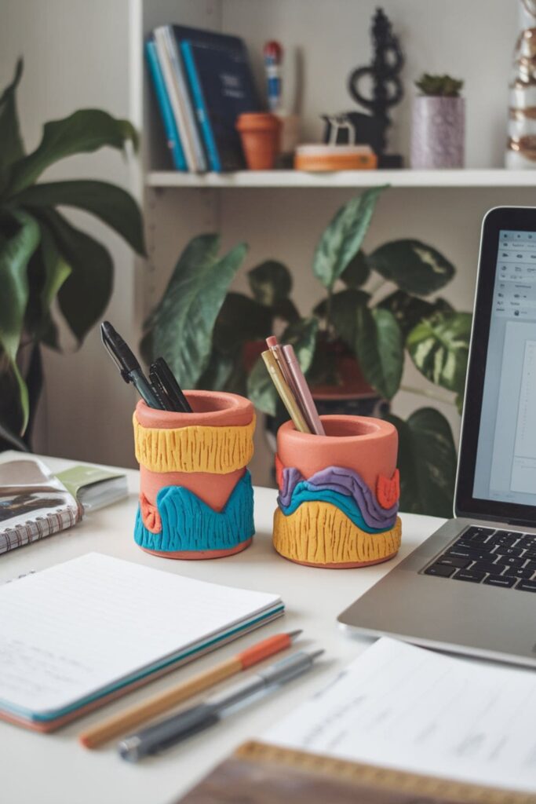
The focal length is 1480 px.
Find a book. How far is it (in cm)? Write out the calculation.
Location: (179, 97)
Edges: (162, 27), (198, 171)
Span in pixels = √((198 − 162)² + (171 − 27)²) = 148 px
Real span ≈ 17.0 cm
Distance = focal length × real span / span in pixels = 1480 × 17.0 / 148 = 170.0 cm
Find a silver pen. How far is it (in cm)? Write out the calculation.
Location: (212, 708)
Edges: (121, 755), (322, 650)
Span in pixels = √((322 − 121)² + (755 − 650)²) = 227 px
Real span ≈ 13.1 cm
Distance = focal length × real span / span in pixels = 1480 × 13.1 / 227 = 85.4 cm
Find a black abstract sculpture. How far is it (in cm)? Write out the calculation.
Location: (379, 92)
Edges: (379, 166), (386, 14)
Span in pixels = √((386 − 379)² + (166 − 14)²) = 152 px
Real span ≈ 17.6 cm
Distance = focal length × real span / span in pixels = 1480 × 17.6 / 152 = 171.4 cm
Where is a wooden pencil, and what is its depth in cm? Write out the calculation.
Location: (183, 691)
Edges: (80, 742), (299, 631)
Span in pixels = √((299 − 80)² + (742 − 631)²) = 246 px
Real span ≈ 14.3 cm
Distance = focal length × real span / span in pixels = 1480 × 14.3 / 246 = 86.0 cm
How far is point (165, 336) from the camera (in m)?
1.587
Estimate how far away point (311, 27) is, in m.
1.790
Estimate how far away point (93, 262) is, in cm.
166.7
